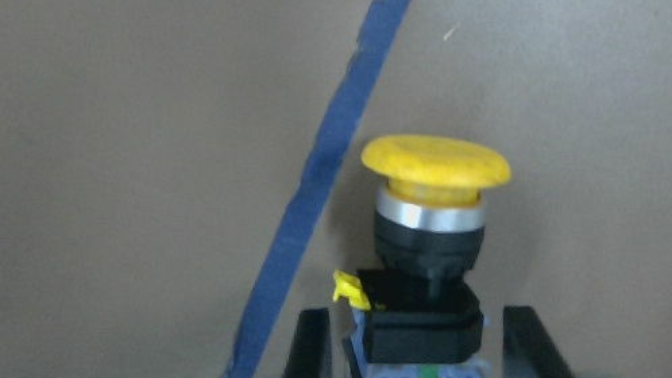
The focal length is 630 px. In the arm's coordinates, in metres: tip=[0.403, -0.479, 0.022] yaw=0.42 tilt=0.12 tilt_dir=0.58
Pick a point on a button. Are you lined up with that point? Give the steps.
Button: pixel (433, 226)
Going straight down, the gripper lands at: (416, 345)
Error right in the image: about 0.004 m
Error up in the image: about 0.032 m
Image right, in the arm's axes = (cos(yaw), sin(yaw)) = (cos(0.42), sin(0.42)) = (0.913, 0.408)
Image up, in the arm's axes = (-sin(yaw), cos(yaw)) = (-0.408, 0.913)
Move = error right * image right + error up * image up = 0.004 * (0.913, 0.408) + 0.032 * (-0.408, 0.913) = (-0.009, 0.031) m
Target = tip + move = (0.403, -0.479) + (-0.009, 0.031) = (0.394, -0.448) m
Length of the move = sqrt((-0.009)^2 + 0.031^2) = 0.032 m
Lined up (within 0.02 m)? 0.032 >= 0.02, so no
